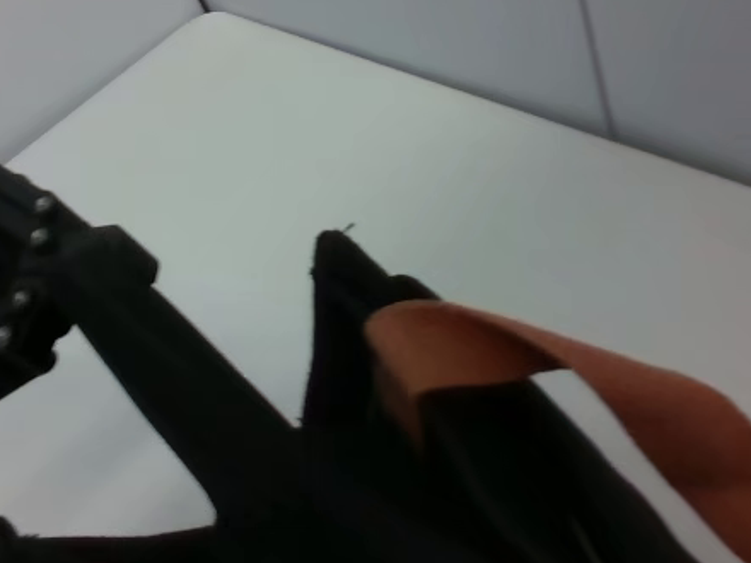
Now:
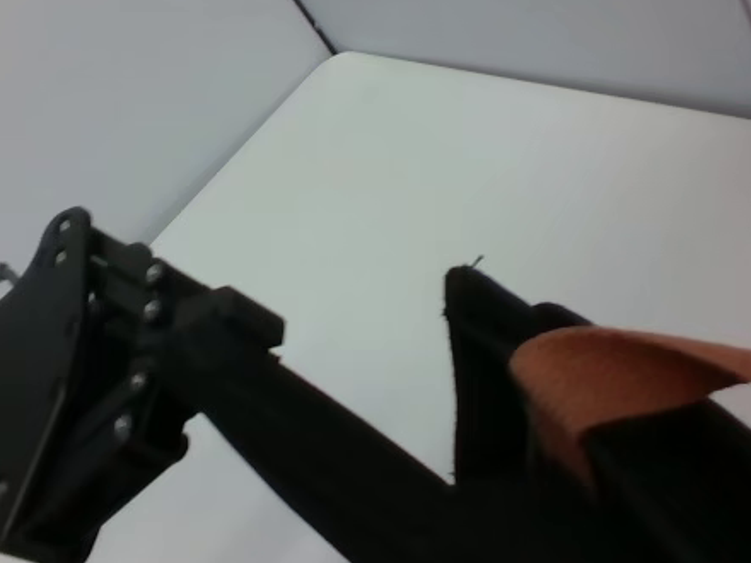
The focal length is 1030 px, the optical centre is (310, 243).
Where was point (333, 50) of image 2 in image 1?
[206, 7]
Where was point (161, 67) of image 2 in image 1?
out of view
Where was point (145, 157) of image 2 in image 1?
[7, 85]
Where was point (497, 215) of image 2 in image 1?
[348, 186]
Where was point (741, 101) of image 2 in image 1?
[572, 111]
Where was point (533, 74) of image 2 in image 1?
[394, 60]
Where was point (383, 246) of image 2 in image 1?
[238, 202]
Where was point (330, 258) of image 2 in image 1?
[185, 207]
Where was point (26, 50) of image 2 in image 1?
out of view
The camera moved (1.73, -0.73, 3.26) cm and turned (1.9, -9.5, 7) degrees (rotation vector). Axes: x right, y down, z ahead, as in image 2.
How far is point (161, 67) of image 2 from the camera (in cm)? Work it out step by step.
In image 1: out of view, so can't triangulate
Estimated depth ≈ 75.4 cm
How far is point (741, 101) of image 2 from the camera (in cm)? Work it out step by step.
In image 1: (572, 111)
Lens distortion: small
Corrected for the turn = (572, 111) rotated by (-1.9, 9.5, -7) degrees = (744, 96)
Parallax in y = 96 - 101 = -5 px, too small to triangulate
Estimated depth ≈ 51.6 cm
